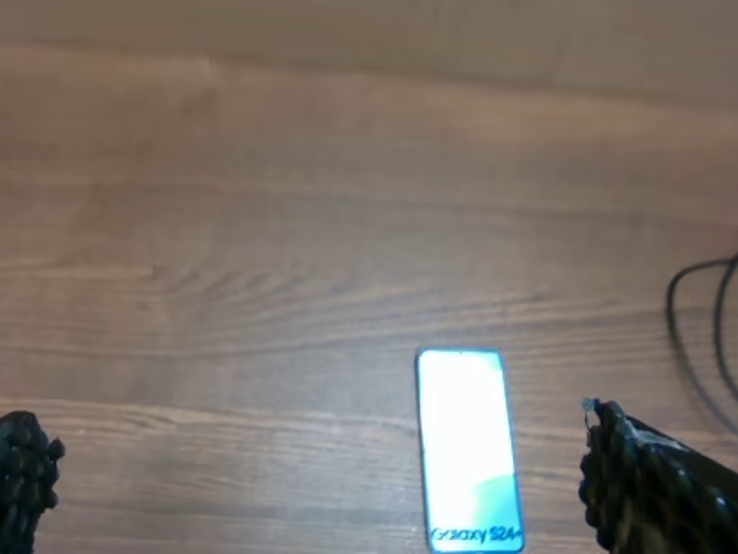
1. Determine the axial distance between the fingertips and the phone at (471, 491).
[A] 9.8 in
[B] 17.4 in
[A]
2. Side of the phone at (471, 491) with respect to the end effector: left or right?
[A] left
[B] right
[B]
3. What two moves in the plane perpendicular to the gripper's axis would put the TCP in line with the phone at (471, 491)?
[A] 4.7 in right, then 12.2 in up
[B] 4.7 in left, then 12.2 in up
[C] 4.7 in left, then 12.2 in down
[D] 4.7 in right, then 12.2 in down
[D]
